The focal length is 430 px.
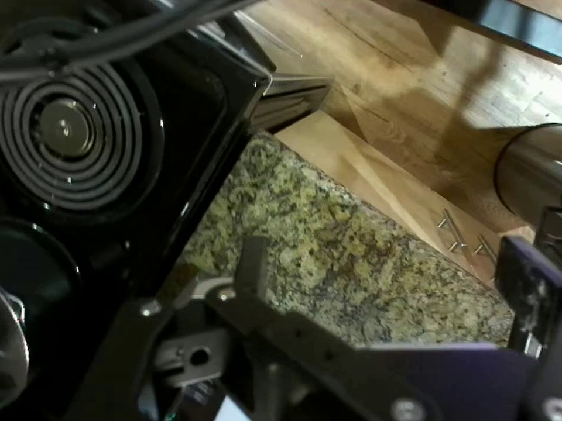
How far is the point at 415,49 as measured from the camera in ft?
4.04

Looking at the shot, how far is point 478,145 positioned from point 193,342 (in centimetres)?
134.0

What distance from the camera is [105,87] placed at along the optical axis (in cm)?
48.2

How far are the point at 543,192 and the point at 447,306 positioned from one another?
23.93 inches

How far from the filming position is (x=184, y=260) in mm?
602

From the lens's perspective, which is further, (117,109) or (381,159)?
(381,159)

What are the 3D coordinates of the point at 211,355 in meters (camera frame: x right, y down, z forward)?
(-0.019, 0.039, 0.116)

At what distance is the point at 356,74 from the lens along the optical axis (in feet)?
4.21

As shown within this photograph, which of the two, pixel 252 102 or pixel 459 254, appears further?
pixel 459 254

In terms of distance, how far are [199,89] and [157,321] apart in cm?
40.2

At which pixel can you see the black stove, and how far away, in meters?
(191, 105), 0.475 meters

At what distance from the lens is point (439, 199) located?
3.825 ft

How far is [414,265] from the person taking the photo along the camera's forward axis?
53.6 cm

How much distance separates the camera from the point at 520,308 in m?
0.14

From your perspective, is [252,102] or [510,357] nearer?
[510,357]

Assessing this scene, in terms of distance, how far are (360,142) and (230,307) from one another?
1111 mm

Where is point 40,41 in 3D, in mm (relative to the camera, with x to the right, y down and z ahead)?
(-266, -188, 492)

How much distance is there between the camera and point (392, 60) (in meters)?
1.25
